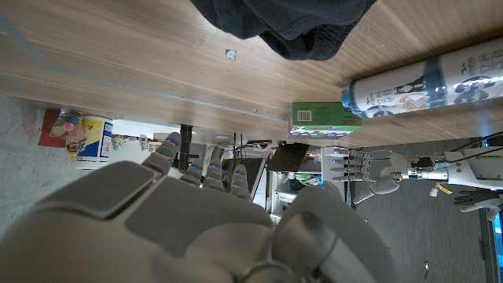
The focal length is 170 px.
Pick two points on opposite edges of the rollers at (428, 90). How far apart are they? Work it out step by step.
True size ≈ 6.9 cm
Edges: (420, 62), (433, 106)
Apparent size = √((433 − 420)² + (106 − 62)²) = 46 px
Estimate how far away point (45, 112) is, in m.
0.69
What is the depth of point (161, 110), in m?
0.52
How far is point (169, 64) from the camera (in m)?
0.29
